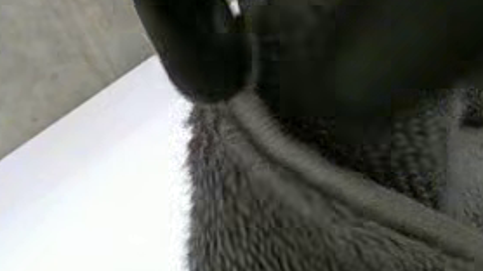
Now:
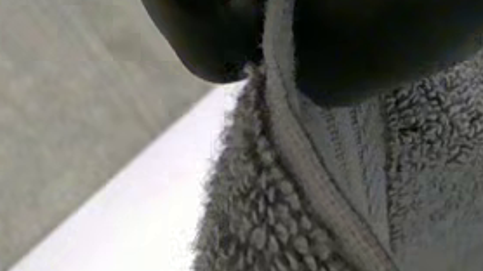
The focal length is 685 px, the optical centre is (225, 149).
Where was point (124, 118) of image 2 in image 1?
[71, 58]
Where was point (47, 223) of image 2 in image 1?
out of view
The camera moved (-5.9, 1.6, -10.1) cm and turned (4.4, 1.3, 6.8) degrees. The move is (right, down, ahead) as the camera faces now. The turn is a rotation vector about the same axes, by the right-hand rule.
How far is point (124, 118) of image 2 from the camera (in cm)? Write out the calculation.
Match in image 1: (71, 58)
Lens distortion: small
Corrected for the turn = (71, 58) rotated by (-4.4, -1.3, -6.8) degrees = (49, 130)
Disparity in x = 49 − 124 = -75 px
Pixels from centre = 49 − 225 = -176 px
Depth = (focal length × move right − pixels from centre × move ahead) / disparity = (685 × (-5.9) − (-176) × (-10.1)) / (-75) = (-4041.5 − 1777.6) / (-75) = -5819.1 / (-75) = 77.6 cm
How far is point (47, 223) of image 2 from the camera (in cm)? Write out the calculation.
Match in image 1: out of view, so can't triangulate
Depth by eye ≈ 74.4 cm
